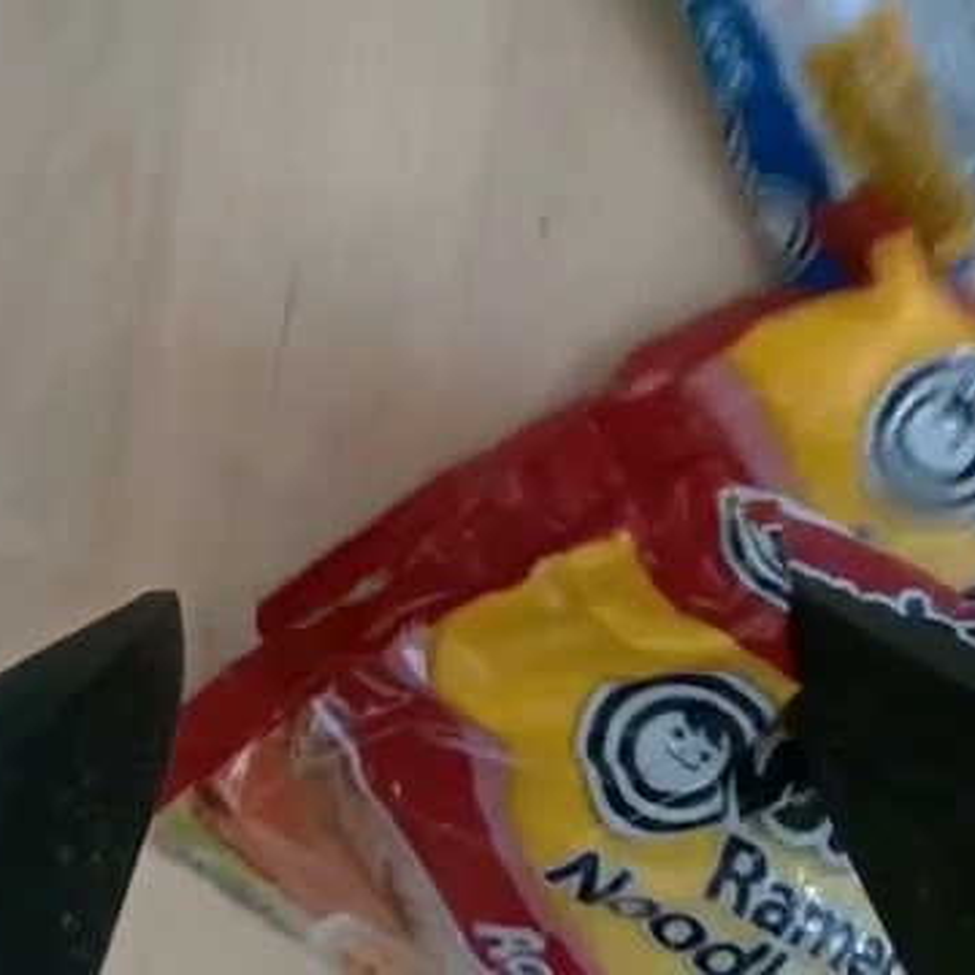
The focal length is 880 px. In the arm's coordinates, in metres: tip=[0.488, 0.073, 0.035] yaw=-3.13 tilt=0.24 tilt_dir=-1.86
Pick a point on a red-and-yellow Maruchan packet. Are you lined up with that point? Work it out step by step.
Red-and-yellow Maruchan packet: pixel (664, 705)
Spot straight below the gripper: (474, 640)
Offset right in the image ≈ 0.022 m
Offset up in the image ≈ -0.005 m
Image right, in the arm's axes = (cos(yaw), sin(yaw)) = (cos(-3.13), sin(-3.13)) = (-1.000, -0.012)
Image up, in the arm's axes = (-sin(yaw), cos(yaw)) = (0.012, -1.000)
Move = offset right × image right + offset up × image up = 0.022 × (-1.000, -0.012) + (-0.005) × (0.012, -1.000) = (-0.022, 0.005) m
Goal = tip + move = (0.488, 0.073) + (-0.022, 0.005) = (0.466, 0.078) m
Length of the move = √((-0.022)² + 0.005²) = 0.023 m
Lined up (within 0.02 m)? 0.023 ≥ 0.02, so no
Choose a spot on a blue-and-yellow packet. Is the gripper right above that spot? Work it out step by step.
Blue-and-yellow packet: pixel (908, 109)
Spot straight below the gripper: (474, 640)
Offset right in the image ≈ 0.063 m
Offset up in the image ≈ 0.070 m
Image right, in the arm's axes = (cos(yaw), sin(yaw)) = (cos(-3.13), sin(-3.13)) = (-1.000, -0.012)
Image up, in the arm's axes = (-sin(yaw), cos(yaw)) = (0.012, -1.000)
Move = offset right × image right + offset up × image up = 0.063 × (-1.000, -0.012) + 0.070 × (0.012, -1.000) = (-0.062, -0.071) m
Goal = tip + move = (0.488, 0.073) + (-0.062, -0.071) = (0.426, 0.002) m
Length of the move = √((-0.062)² + (-0.071)²) = 0.094 m
Lined up (within 0.02 m)? 0.094 ≥ 0.02, so no
